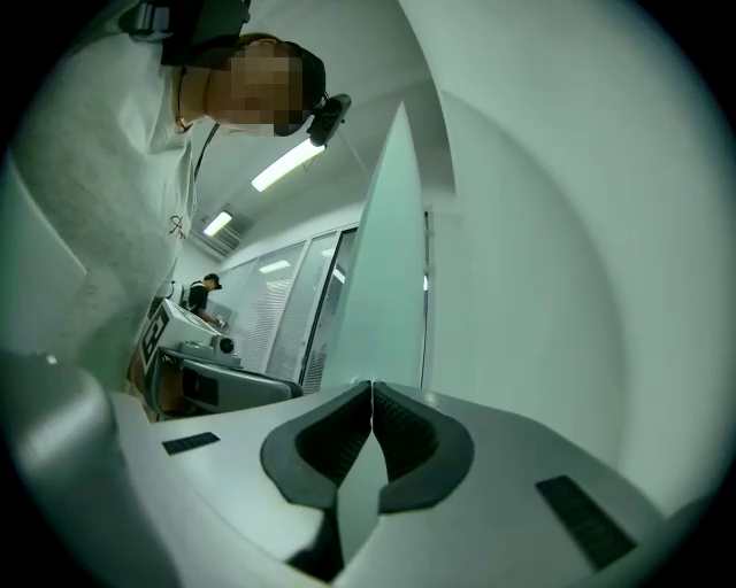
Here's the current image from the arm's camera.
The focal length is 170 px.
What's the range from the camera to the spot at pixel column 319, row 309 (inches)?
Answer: The camera is 52.7 in from the spot at pixel column 319, row 309.
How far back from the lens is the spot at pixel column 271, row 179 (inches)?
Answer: It's about 63.7 in away.
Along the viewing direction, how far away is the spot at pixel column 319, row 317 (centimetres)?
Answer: Depth: 131.2 cm.
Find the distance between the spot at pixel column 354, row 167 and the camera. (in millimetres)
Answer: About 2227 mm from the camera.
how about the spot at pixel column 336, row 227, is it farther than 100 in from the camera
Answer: No
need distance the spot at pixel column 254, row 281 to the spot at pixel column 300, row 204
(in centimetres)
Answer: Best guess: 142.1 cm.
